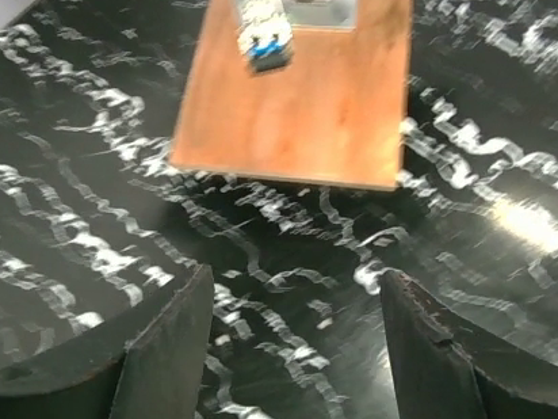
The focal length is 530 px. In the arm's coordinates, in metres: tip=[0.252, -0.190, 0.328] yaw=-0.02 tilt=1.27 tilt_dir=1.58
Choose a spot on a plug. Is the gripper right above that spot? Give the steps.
Plug: at (253, 11)
Going straight down, the gripper lands at: (334, 384)
Gap right in the image ≈ -0.013 m
Gap up in the image ≈ 0.080 m
Image right, in the arm's axes = (cos(yaw), sin(yaw)) = (cos(-0.02), sin(-0.02)) = (1.000, -0.020)
Image up, in the arm's axes = (-sin(yaw), cos(yaw)) = (0.020, 1.000)
Move = gap right * image right + gap up * image up = -0.013 * (1.000, -0.020) + 0.080 * (0.020, 1.000) = (-0.011, 0.080) m
Target = tip + move = (0.252, -0.190) + (-0.011, 0.080) = (0.241, -0.110) m
Distance to move = sqrt((-0.011)^2 + 0.080^2) = 0.081 m
Lined up (within 0.02 m)? 0.081 >= 0.02, so no
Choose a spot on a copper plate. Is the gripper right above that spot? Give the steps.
Copper plate: at (301, 113)
Going straight down, the gripper lands at: (334, 384)
Gap right in the image ≈ -0.028 m
Gap up in the image ≈ 0.254 m
Image right, in the arm's axes = (cos(yaw), sin(yaw)) = (cos(-0.02), sin(-0.02)) = (1.000, -0.020)
Image up, in the arm's axes = (-sin(yaw), cos(yaw)) = (0.020, 1.000)
Move = gap right * image right + gap up * image up = -0.028 * (1.000, -0.020) + 0.254 * (0.020, 1.000) = (-0.023, 0.255) m
Target = tip + move = (0.252, -0.190) + (-0.023, 0.255) = (0.229, 0.065) m
Distance to move = sqrt((-0.023)^2 + 0.255^2) = 0.256 m
Lined up (within 0.02 m)? 0.256 >= 0.02, so no
